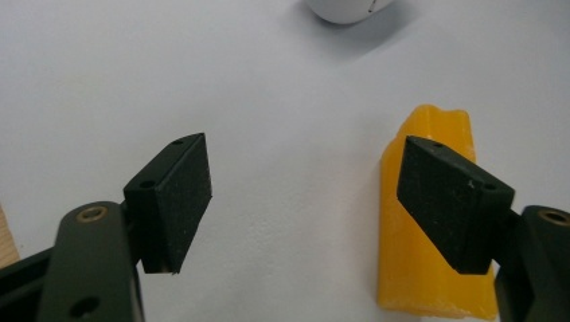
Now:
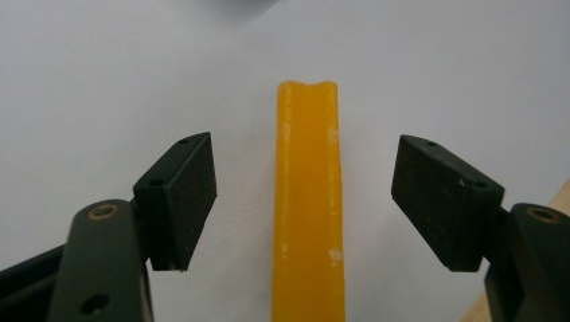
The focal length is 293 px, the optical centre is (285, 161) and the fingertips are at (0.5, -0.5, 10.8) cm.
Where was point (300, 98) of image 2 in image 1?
[437, 119]
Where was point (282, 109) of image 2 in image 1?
[424, 124]
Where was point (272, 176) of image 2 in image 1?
[374, 190]
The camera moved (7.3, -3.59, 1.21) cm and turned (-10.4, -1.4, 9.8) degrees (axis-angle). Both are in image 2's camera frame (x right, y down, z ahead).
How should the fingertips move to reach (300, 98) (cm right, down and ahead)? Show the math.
Match in image 1: (437, 119)
Lens distortion: small
With the camera's turn undone = (437, 119) rotated by (10.4, 1.4, -9.8) degrees = (440, 34)
Shift in x = 440 - 300 = 140 px
Pixels from centre = 440 - 285 = 155 px
Depth = (focal length * move right - pixels from centre * move ahead) / shift = (293 * 7.3 - 155 * 1.21) / 140 = (2138.9 - 187.55) / 140 = 1951.35 / 140 = 13.9 cm
Right of the camera = (x - centre x) * depth / focal length = (300 - 285) * 13.9 / 293 = 0.7 cm
Down from the camera = (y - centre y) * depth / focal length = (98 - 161) * 13.9 / 293 = -3.0 cm
Offset = (right, down, depth) - fingertips = (0.7, -3.0, 13.9) - (0.5, -0.5, 10.8) = (0.2, -2.5, 3.1) cm
Is that point where the fingertips would close? no
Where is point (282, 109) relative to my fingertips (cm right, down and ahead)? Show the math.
Match in image 1: (424, 124)
Lens distortion: small
With the camera's turn undone = (424, 124) rotated by (10.4, 1.4, -9.8) degrees = (426, 42)
Shift in x = 426 - 282 = 144 px
Pixels from centre = 426 - 285 = 141 px
Depth = (focal length * move right - pixels from centre * move ahead) / shift = (293 * 7.3 - 141 * 1.21) / 144 = (2138.9 - 170.61) / 144 = 1968.29 / 144 = 13.7 cm
Right of the camera = (x - centre x) * depth / focal length = (282 - 285) * 13.7 / 293 = -0.1 cm
Down from the camera = (y - centre y) * depth / focal length = (109 - 161) * 13.7 / 293 = -2.4 cm
Offset = (right, down, depth) - fingertips = (-0.1, -2.4, 13.7) - (0.5, -0.5, 10.8) = (-0.6, -1.9, 2.9) cm
Is that point where the fingertips would close? no
